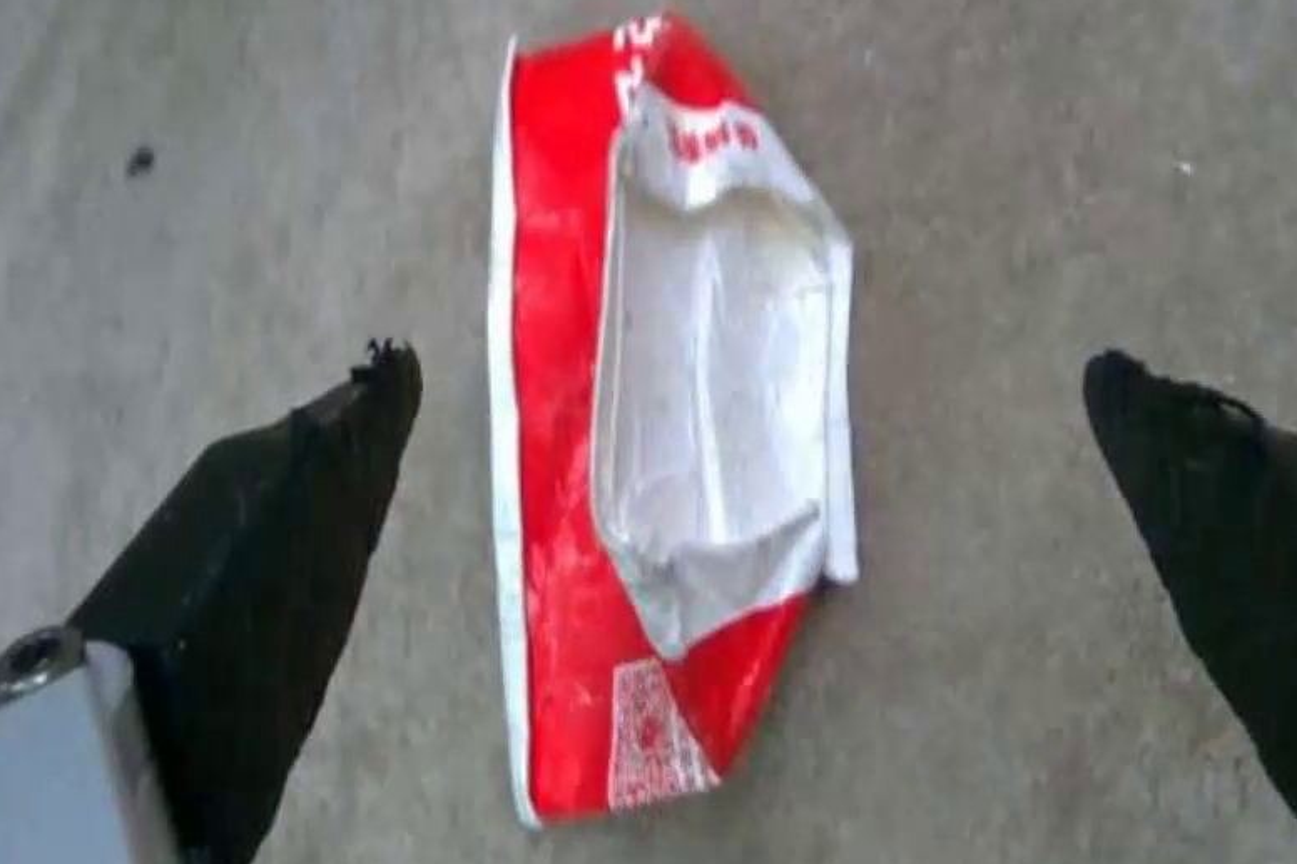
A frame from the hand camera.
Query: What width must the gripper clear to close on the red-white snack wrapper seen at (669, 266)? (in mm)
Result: I'd estimate 93 millimeters.
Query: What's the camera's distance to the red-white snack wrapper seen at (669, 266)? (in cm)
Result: Maybe 19 centimeters.
